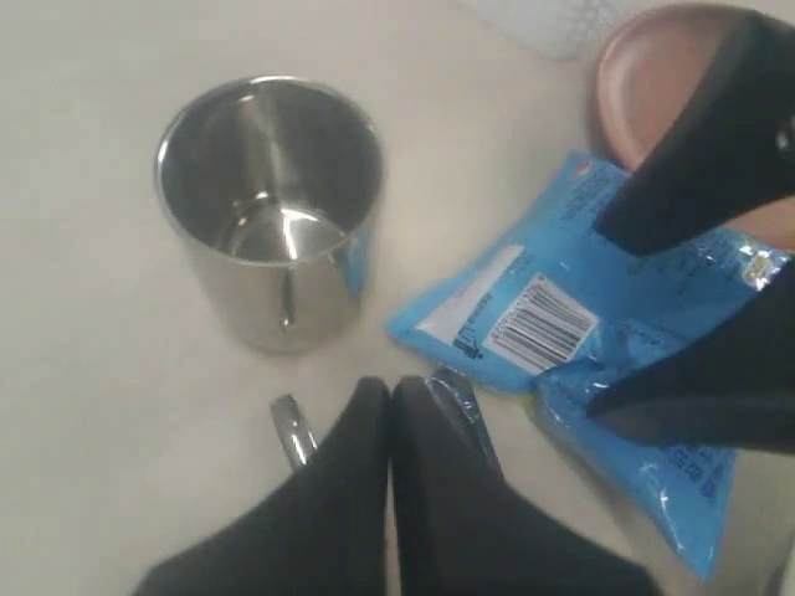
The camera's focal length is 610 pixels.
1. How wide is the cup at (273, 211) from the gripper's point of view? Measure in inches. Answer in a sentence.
The cup at (273, 211) has a width of 2.5 inches.
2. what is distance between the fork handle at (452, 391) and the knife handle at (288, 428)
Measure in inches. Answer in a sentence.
The distance from the fork handle at (452, 391) to the knife handle at (288, 428) is 2.4 inches.
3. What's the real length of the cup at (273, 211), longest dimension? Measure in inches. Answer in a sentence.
The longest measurement of the cup at (273, 211) is around 3.7 inches.
